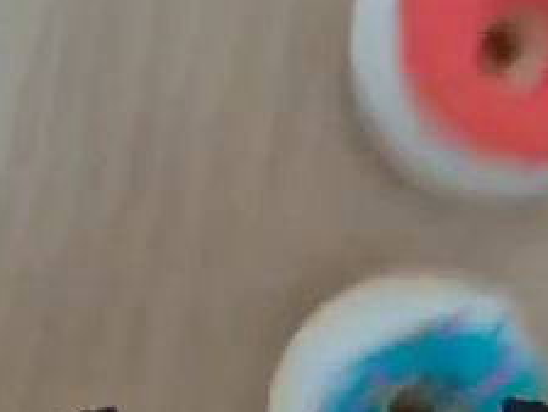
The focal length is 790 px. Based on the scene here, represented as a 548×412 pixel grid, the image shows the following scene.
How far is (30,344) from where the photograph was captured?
143mm

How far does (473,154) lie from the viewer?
5.39 inches

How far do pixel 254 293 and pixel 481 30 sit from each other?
0.196ft

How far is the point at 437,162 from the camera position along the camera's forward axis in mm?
139

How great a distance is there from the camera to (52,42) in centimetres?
14.0

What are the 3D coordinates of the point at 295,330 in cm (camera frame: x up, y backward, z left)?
(-2.4, -14.9, -0.4)

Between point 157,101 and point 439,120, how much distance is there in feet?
0.162

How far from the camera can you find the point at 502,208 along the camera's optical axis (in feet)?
0.498

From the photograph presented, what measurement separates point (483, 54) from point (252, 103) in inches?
1.59

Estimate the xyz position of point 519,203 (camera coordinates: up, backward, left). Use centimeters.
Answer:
(0.0, -15.2, -4.6)

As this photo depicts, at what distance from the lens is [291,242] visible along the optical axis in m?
0.148

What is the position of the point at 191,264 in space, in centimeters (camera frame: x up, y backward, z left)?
(-1.1, -14.6, 1.5)

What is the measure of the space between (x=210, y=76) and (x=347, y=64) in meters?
0.025

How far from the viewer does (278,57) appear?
0.145 m

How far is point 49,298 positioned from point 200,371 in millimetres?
31

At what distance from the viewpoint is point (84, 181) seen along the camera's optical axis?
142mm

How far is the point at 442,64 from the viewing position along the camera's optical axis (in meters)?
0.133

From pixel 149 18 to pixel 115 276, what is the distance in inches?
1.83
